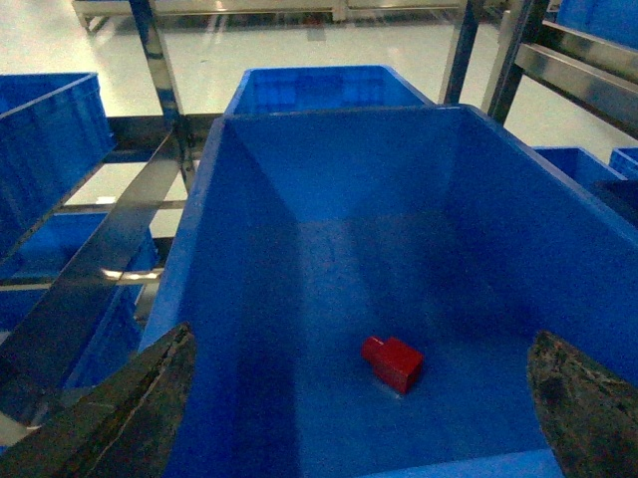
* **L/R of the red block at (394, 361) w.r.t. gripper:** right
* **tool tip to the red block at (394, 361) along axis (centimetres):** 19.5
